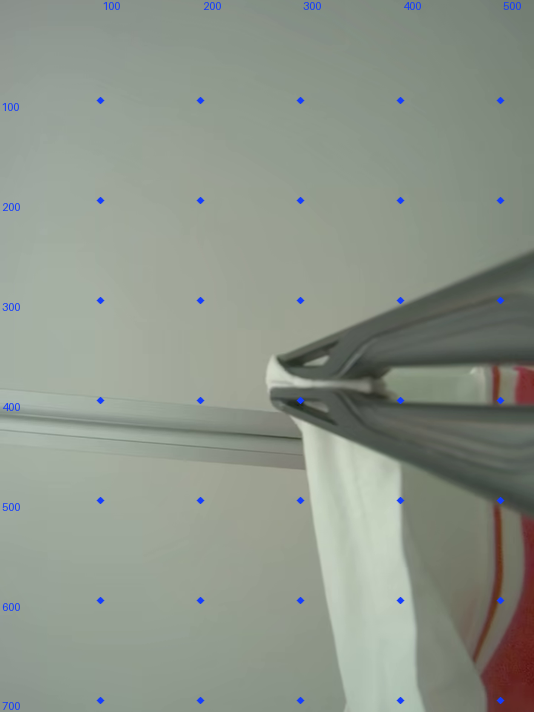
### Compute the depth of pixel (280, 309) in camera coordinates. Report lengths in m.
approx. 0.430 m

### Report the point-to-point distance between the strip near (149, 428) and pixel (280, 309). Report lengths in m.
approx. 0.220 m

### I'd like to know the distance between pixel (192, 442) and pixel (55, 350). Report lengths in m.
approx. 0.205 m

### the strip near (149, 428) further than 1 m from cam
no

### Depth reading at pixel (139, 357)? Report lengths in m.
approx. 0.443 m

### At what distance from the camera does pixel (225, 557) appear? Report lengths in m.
approx. 0.459 m

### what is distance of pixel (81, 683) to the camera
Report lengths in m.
approx. 0.479 m

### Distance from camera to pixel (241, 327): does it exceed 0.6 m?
no

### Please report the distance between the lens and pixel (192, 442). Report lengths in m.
approx. 0.442 m

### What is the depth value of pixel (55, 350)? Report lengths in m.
approx. 0.446 m

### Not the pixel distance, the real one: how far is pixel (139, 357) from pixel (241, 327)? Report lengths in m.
approx. 0.130 m

